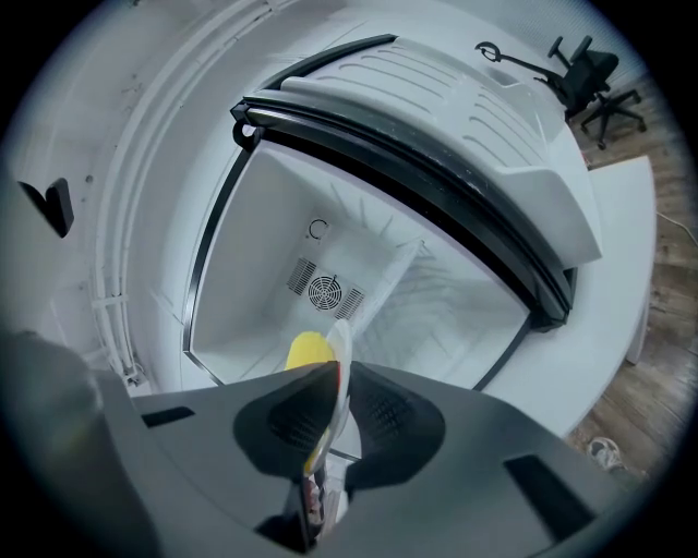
Weighing point <440, 191> against point <470, 278> for camera distance, the nearer is point <440, 191>.
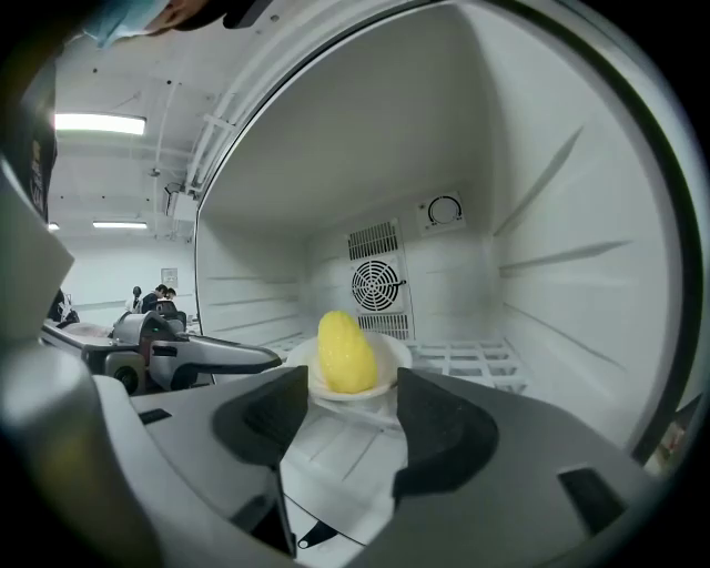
Weighing the round fan vent seen at <375, 283> against point <444, 276> for camera distance, the nearer is point <444, 276>.
